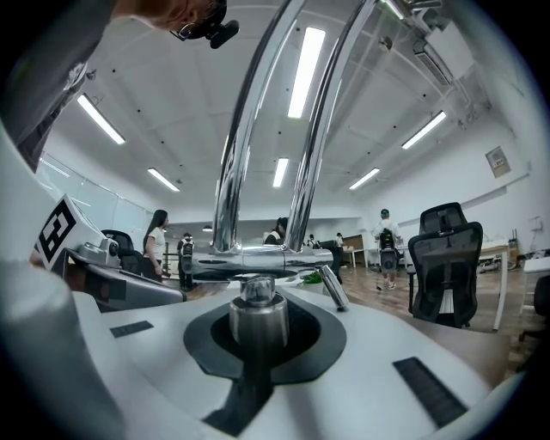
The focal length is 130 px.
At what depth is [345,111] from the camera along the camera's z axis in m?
1.869

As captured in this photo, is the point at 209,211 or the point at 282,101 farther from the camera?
the point at 209,211

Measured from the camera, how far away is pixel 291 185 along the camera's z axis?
473.0 centimetres

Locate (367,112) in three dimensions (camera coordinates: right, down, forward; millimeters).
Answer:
(1836, -2144, 1813)

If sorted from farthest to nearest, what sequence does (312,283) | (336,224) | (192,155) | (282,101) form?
1. (336,224)
2. (192,155)
3. (282,101)
4. (312,283)

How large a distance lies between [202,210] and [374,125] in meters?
5.470

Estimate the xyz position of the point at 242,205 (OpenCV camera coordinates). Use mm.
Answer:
(-1101, -483, 4364)

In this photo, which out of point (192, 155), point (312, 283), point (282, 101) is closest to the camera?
point (312, 283)

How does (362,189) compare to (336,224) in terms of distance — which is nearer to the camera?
(362,189)

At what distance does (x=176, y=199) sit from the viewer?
13.677ft

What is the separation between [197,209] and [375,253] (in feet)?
21.591

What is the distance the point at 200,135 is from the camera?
2486mm

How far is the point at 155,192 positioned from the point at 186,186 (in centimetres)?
113.9

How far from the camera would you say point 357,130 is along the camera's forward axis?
90.54 inches

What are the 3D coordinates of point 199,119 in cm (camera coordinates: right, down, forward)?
(-156.8, -209.1, 209.8)

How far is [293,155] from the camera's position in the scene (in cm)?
333.9

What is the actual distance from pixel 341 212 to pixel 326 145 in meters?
2.790

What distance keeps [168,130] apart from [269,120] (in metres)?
2.326

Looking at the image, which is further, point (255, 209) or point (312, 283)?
point (255, 209)

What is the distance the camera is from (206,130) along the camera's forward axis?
2.383 metres

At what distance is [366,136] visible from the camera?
2418mm

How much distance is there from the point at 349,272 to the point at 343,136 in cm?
431.3

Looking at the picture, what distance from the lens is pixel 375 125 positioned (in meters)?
2.059
